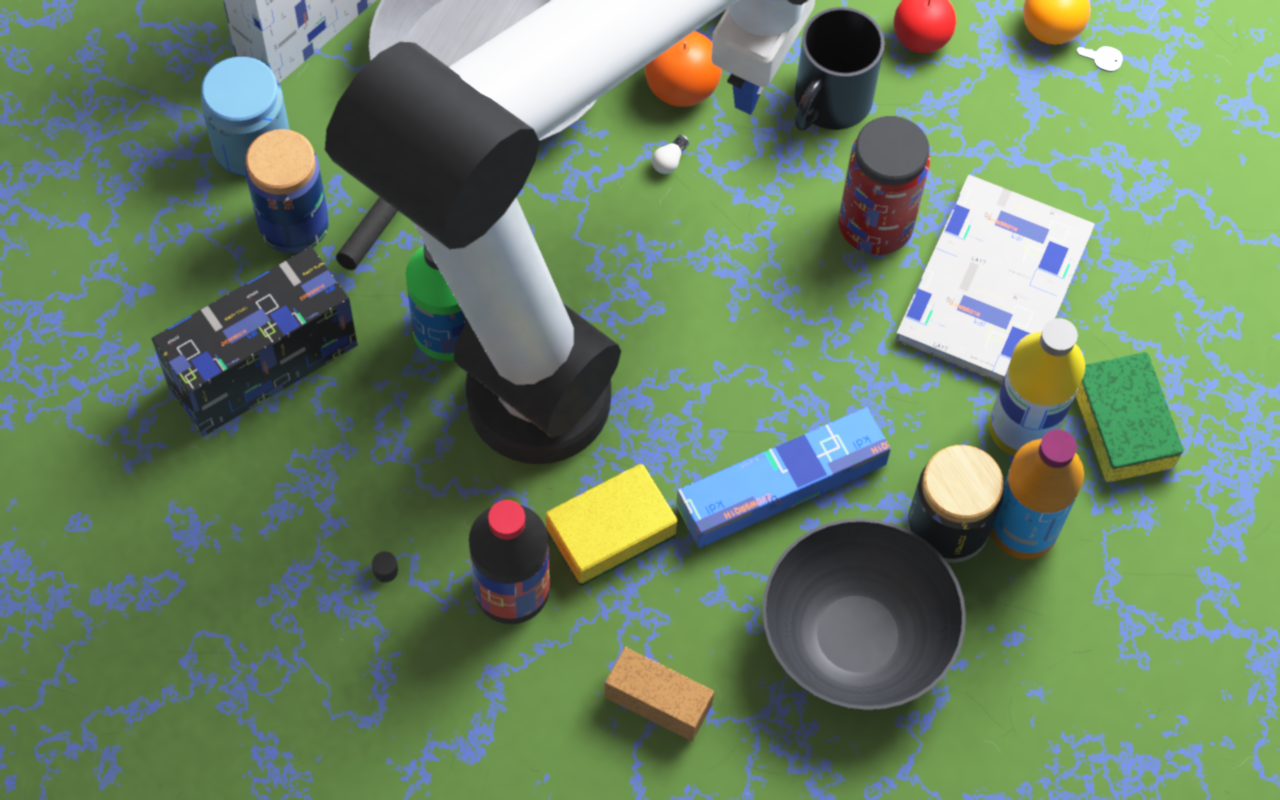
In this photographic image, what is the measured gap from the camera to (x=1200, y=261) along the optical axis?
2348mm

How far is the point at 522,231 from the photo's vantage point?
1.863 meters

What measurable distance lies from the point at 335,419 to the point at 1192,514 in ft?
2.578

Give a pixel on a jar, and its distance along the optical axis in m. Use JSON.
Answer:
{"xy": [240, 108], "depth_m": 2.276}

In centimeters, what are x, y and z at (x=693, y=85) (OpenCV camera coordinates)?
(5.1, -30.1, 235.9)

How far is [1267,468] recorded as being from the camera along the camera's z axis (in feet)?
7.402

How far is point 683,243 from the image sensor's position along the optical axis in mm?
2344

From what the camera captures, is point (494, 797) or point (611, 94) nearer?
point (494, 797)

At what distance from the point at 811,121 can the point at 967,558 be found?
0.463 metres

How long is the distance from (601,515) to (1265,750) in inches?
24.16

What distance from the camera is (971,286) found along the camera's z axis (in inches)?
91.02

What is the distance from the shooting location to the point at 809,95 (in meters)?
2.322

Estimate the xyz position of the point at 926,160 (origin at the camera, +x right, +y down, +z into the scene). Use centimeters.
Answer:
(25.9, -21.6, 222.3)

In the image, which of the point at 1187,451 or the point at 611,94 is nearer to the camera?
the point at 1187,451

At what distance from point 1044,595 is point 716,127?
1.847 feet

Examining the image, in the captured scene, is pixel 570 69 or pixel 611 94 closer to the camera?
pixel 570 69

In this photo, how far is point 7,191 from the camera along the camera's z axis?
2351 mm

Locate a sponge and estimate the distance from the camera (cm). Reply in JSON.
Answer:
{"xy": [611, 524], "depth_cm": 217.7}

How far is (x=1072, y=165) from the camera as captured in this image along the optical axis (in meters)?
2.390
